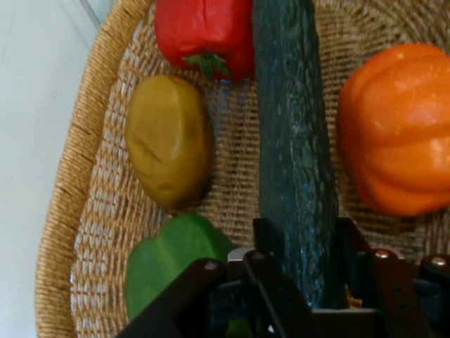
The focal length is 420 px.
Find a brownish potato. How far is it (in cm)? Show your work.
Position in the image: (169, 137)
Endpoints: (153, 76), (187, 205)
Apparent size = √((187 - 153)² + (205 - 76)²) = 133 px
Real size ≈ 8.9 cm
Distance from the camera = focal length · real size / apparent size = 420 · 8.9 / 133 = 28.1 cm
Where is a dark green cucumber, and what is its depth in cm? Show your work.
Position in the image: (292, 141)
Endpoints: (260, 156), (329, 151)
Apparent size = √((329 - 260)² + (156 - 151)²) = 69 px
Real size ≈ 3.1 cm
Distance from the camera = focal length · real size / apparent size = 420 · 3.1 / 69 = 18.9 cm
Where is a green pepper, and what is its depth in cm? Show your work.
Position in the image: (172, 264)
Endpoints: (124, 286), (216, 228)
Apparent size = √((216 - 124)² + (286 - 228)²) = 109 px
Real size ≈ 6.6 cm
Distance from the camera = focal length · real size / apparent size = 420 · 6.6 / 109 = 25.4 cm
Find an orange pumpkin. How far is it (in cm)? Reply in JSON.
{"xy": [397, 127], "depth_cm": 18.3}
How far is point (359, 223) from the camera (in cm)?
25.2
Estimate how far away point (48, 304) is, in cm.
25.8
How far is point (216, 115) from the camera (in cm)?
31.8
